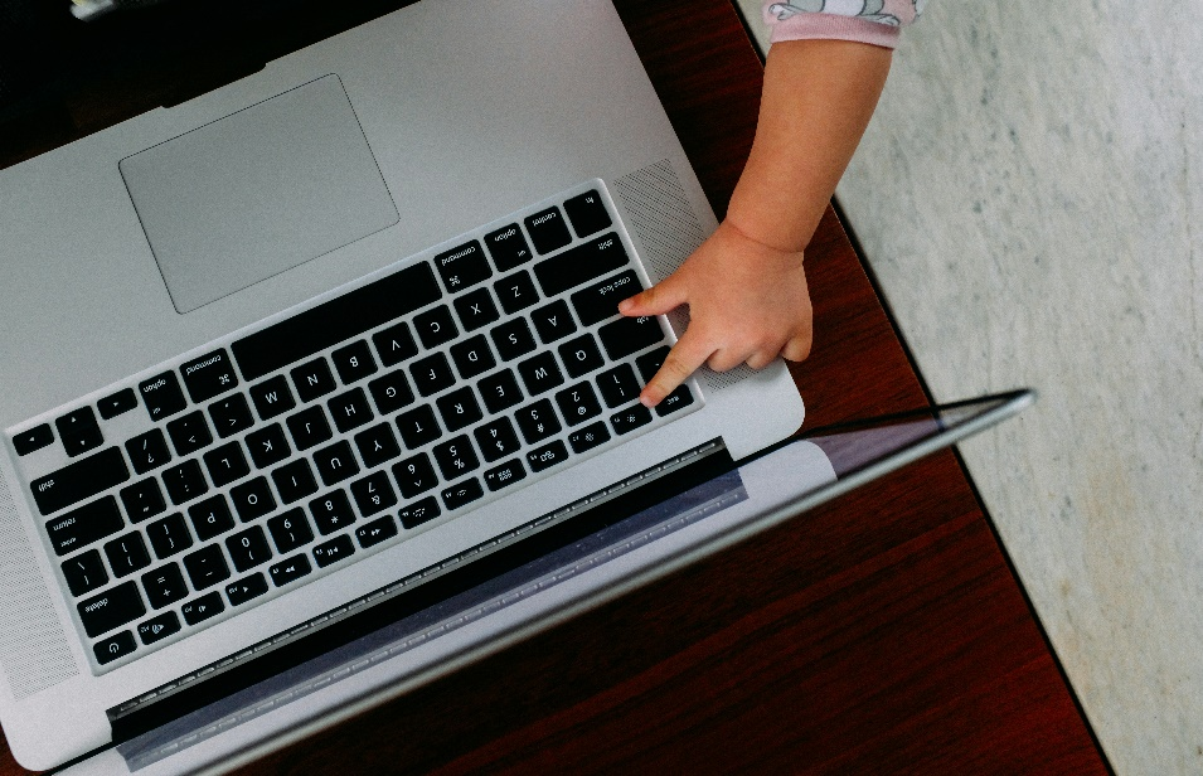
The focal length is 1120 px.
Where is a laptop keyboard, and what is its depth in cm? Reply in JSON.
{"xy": [345, 426], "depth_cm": 47.4}
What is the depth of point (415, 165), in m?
0.493
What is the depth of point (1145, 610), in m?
0.582
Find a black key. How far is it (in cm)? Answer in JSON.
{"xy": [335, 320], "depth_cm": 48.2}
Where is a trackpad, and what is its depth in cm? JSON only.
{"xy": [257, 192], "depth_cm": 49.4}
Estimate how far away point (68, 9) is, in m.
0.502
